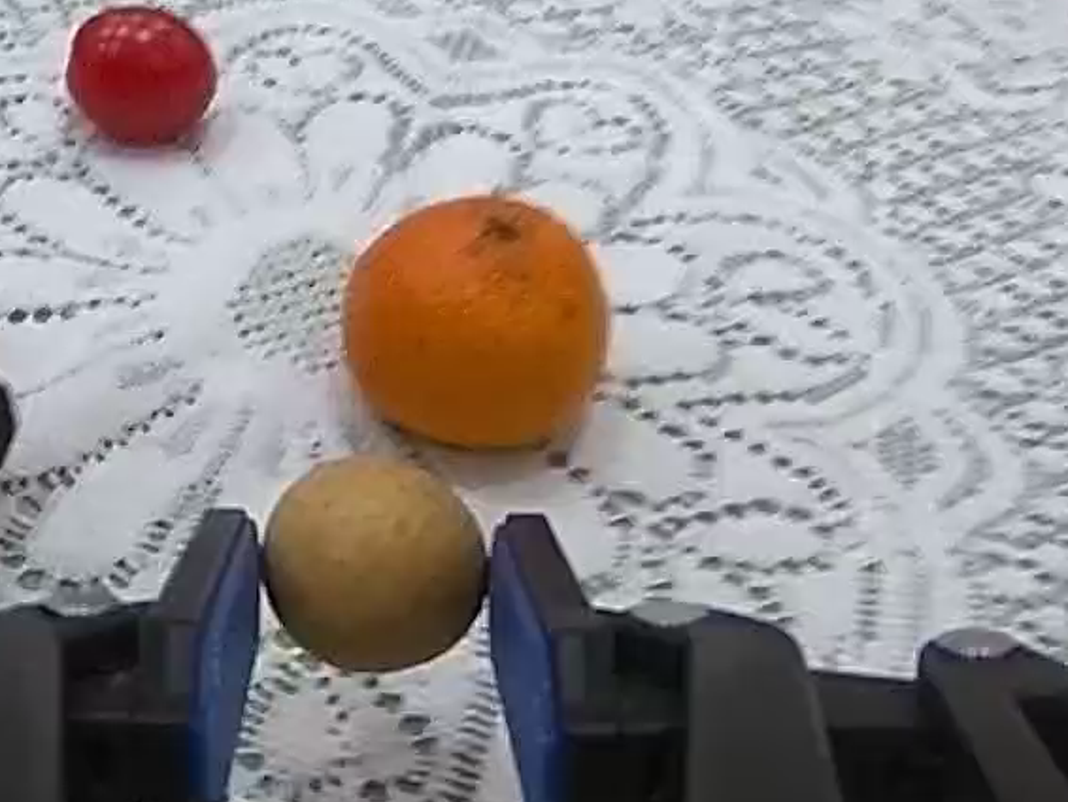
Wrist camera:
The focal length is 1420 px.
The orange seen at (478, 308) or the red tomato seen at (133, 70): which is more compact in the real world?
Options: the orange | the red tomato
the red tomato
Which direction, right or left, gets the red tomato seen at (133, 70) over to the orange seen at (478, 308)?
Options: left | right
right
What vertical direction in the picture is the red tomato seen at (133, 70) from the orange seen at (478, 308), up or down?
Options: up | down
up
